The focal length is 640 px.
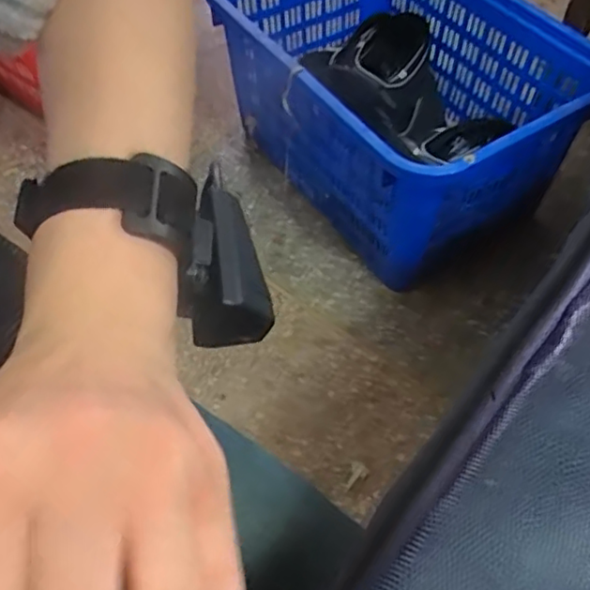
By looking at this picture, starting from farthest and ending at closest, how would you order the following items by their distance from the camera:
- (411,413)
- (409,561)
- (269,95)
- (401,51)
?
(401,51) > (269,95) > (411,413) > (409,561)

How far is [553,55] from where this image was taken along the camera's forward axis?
1.046 meters

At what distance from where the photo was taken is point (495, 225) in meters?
1.227

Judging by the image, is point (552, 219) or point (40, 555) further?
point (552, 219)

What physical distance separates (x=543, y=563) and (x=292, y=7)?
1.270m

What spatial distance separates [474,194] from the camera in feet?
3.275

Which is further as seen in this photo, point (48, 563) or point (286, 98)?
point (286, 98)

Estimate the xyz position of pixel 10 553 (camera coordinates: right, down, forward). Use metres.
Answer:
(-0.062, 0.056, 0.147)

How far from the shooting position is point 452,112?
129.7 cm

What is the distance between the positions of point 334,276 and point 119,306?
37.86 inches

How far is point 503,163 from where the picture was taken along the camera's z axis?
3.166 ft

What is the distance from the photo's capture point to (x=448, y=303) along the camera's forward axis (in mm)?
1147

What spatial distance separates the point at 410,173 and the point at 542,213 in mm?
531

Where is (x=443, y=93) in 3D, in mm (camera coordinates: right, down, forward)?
(310, -423, 1299)

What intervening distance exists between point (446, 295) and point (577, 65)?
0.451 meters

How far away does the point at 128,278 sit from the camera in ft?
0.741

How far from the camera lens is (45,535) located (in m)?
0.147

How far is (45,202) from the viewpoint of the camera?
0.239 metres

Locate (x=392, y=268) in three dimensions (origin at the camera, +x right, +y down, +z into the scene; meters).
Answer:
(0.174, -0.048, 1.128)

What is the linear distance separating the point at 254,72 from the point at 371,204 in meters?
0.326

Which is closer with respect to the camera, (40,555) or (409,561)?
(40,555)

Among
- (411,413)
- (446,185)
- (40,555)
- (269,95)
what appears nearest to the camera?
(40,555)

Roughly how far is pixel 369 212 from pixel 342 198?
2.63 inches
